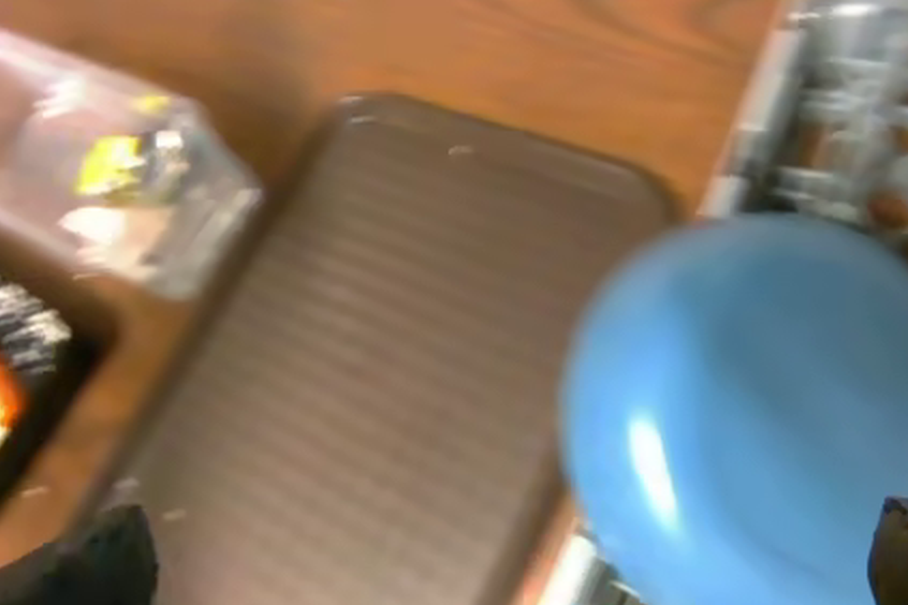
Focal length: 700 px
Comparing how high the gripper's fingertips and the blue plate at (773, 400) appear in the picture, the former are lower.
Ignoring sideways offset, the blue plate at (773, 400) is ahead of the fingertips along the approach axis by 165 mm.
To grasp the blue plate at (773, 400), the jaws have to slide right.
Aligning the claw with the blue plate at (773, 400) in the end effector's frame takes 101 mm to the right and 77 mm down.
